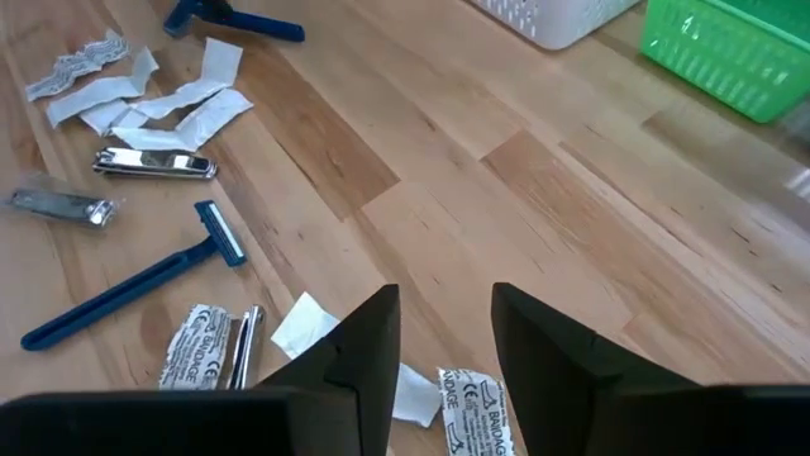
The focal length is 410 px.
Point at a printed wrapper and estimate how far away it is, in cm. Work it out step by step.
Pixel: (471, 399)
Edge pixels: (443, 415), (505, 409)
Size in the image = √((505 − 443)² + (415 − 409)²) = 62 px
Real size ≈ 2.6 cm
Depth = focal length × real size ÷ size in the image = 410 × 2.6 ÷ 62 = 17.2 cm
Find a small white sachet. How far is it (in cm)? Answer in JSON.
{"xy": [300, 326], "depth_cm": 19.9}
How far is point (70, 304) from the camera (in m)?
0.22
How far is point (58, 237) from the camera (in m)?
0.24
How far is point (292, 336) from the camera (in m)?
0.20
